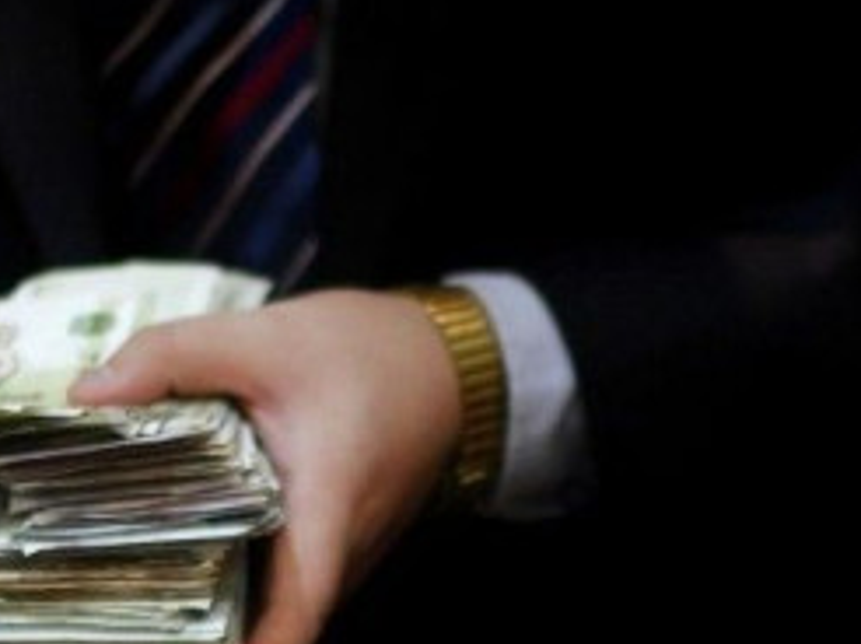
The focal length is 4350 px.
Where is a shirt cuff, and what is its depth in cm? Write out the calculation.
Position in the image: (533, 404)
Opposite edges: (512, 274), (551, 519)
Span in the image = √((551 - 512)² + (519 - 274)²) = 248 px
True span ≈ 7.8 cm
Distance = focal length × true span / span in the image = 4350 × 7.8 / 248 = 136.8 cm
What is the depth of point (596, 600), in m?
1.517
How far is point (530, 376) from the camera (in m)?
1.368
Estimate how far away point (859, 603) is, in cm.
151.6
